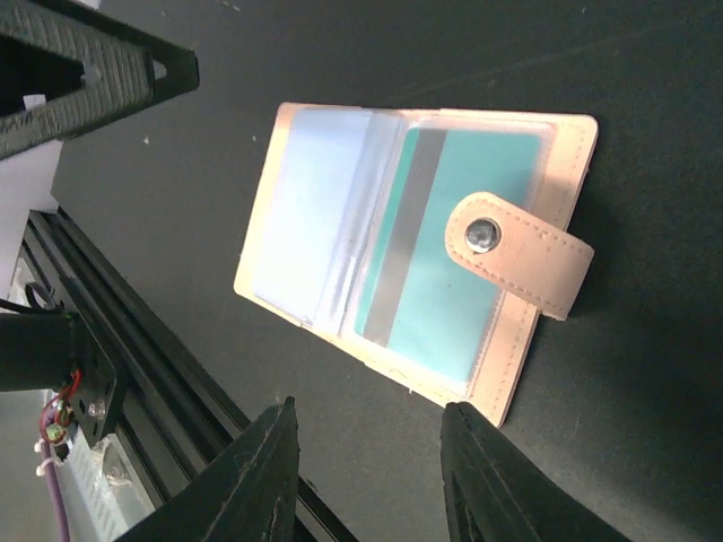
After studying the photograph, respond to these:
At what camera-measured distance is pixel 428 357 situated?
0.519 ft

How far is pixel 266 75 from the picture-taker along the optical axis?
261 millimetres

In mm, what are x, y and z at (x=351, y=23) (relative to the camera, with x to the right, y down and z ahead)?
(-2, -123, 216)

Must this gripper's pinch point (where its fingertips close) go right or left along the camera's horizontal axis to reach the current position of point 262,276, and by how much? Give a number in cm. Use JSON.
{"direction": "left", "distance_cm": 5.1}

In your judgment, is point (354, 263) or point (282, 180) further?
point (282, 180)

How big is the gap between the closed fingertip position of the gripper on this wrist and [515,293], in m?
0.06

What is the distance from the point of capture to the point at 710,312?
0.11m

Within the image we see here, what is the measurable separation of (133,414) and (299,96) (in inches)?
9.69

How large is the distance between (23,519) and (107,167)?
0.36 meters

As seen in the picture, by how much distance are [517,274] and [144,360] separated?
288 mm

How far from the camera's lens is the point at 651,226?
0.12 m

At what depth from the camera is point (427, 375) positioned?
6.24 inches

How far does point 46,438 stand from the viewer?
37.6 cm

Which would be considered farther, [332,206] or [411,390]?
[332,206]

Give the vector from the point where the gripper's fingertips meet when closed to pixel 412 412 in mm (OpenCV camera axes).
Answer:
(18, 19, 70)

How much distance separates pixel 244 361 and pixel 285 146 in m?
0.12

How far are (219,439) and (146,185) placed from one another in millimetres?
217

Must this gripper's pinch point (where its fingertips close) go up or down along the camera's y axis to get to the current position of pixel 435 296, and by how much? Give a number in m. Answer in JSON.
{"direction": "up", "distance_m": 0.025}

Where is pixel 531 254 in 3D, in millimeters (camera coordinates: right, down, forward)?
(48, -5, 120)

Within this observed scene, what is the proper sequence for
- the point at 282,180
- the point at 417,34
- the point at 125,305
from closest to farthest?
the point at 417,34 → the point at 282,180 → the point at 125,305

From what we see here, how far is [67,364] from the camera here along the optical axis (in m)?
0.36

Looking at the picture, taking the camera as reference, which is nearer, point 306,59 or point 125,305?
point 306,59

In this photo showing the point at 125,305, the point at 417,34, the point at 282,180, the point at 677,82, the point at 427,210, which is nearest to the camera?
the point at 677,82

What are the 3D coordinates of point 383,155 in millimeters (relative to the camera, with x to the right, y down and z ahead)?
(11, -48, 181)

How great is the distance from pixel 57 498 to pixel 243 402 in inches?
10.34

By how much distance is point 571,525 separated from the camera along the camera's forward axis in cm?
5.0

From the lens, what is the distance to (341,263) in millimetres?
189
